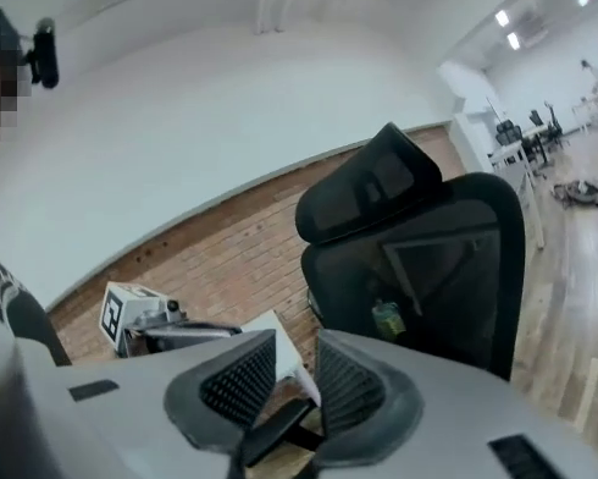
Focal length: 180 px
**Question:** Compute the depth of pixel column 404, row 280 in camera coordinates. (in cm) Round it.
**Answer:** Looks like 34 cm.

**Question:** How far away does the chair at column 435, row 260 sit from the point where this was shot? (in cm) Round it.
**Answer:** Roughly 28 cm.

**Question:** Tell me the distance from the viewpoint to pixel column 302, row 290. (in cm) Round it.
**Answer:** Looks like 106 cm.

